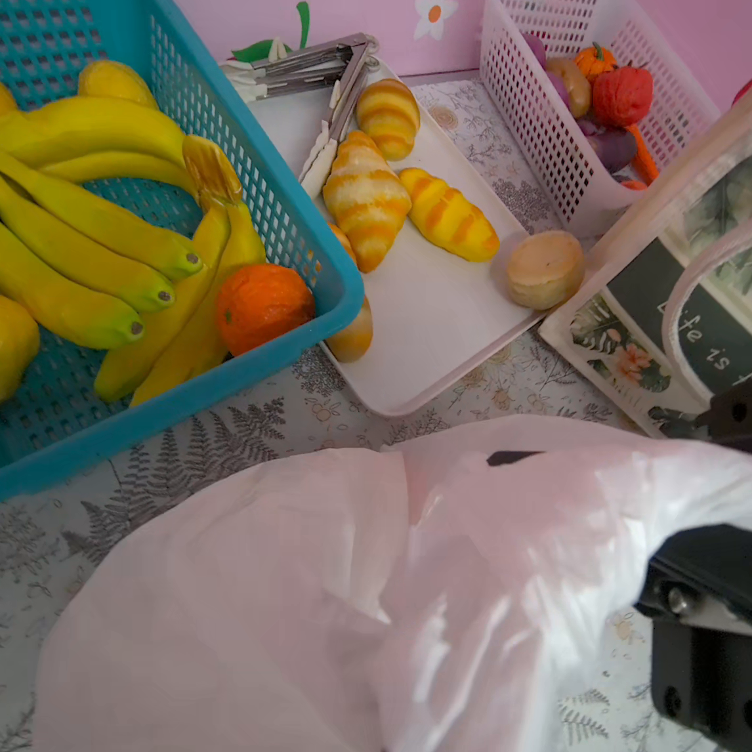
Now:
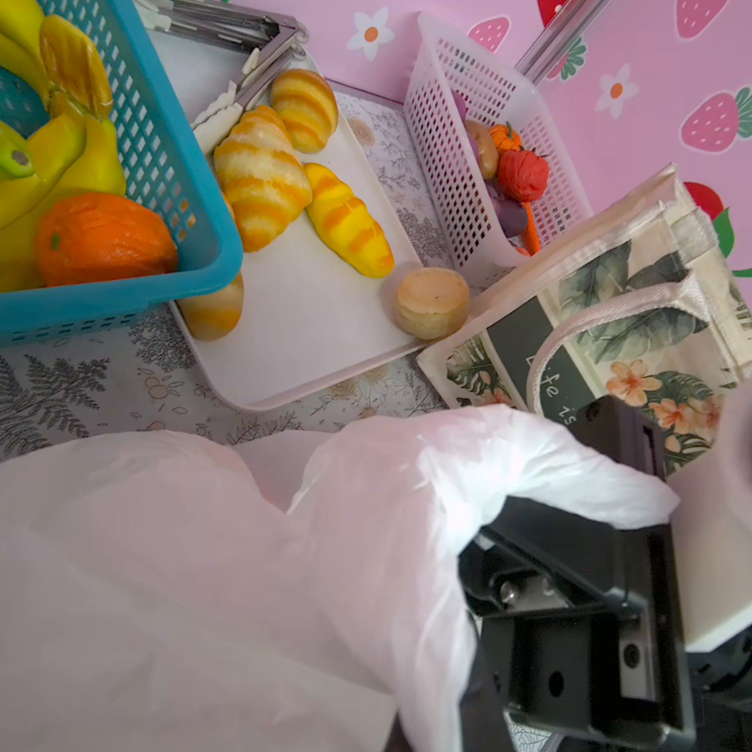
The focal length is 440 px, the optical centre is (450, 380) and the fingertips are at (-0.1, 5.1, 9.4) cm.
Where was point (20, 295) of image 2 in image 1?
[216, 370]
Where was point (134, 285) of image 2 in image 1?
[290, 338]
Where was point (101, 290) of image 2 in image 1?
[267, 349]
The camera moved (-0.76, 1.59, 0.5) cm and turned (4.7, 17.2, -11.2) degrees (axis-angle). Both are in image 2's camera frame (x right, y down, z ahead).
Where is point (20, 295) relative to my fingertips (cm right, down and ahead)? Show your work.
In image 1: (216, 370)
Lens distortion: small, but non-square pixels can throw off triangulation
Depth ≈ 19.2 cm
Right of the camera ≈ -18.8 cm
Down from the camera ≈ -3.5 cm
Offset = (right, down, depth) - fingertips = (-18.8, -3.5, 19.2) - (-0.1, 5.1, 9.4) = (-18.7, -8.6, 9.8) cm
If I closed now, would that point be between the fingertips? no
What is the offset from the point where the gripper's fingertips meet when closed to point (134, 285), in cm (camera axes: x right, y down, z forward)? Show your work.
In image 1: (290, 338)
Lens distortion: small, but non-square pixels can throw off triangulation
Depth ≈ 22.1 cm
Right of the camera ≈ -15.8 cm
Down from the camera ≈ -4.5 cm
Offset = (right, down, depth) - fingertips = (-15.8, -4.5, 22.1) - (-0.1, 5.1, 9.4) = (-15.7, -9.6, 12.7) cm
If I closed now, would that point be between the fingertips? no
